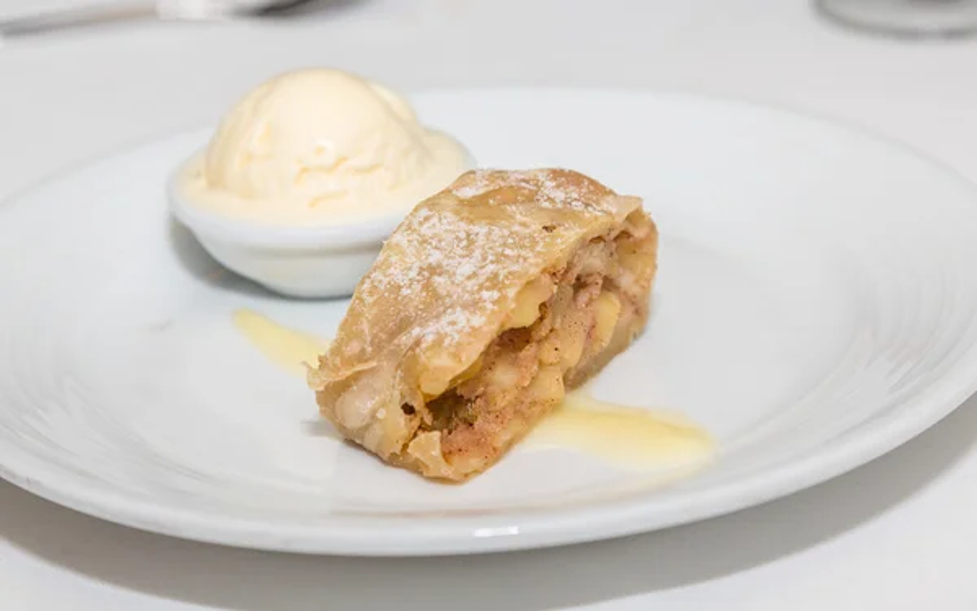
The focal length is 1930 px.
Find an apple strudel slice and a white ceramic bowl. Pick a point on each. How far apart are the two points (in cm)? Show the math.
Apple strudel slice: at (486, 316), depth ≈ 45.8 cm
White ceramic bowl: at (287, 246), depth ≈ 54.3 cm
Difference in the image plane ≈ 5.9 cm
Depth difference = 54.3 - 45.8 = 8.5 cm
Total distance = √(difference in the image plane² + depth difference²) = √(5.9² + 8.5²) = 10.3 cm
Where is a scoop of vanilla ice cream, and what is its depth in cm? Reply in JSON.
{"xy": [324, 150], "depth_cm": 54.6}
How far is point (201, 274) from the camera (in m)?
0.58
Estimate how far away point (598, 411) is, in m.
0.49
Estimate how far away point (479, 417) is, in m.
0.47
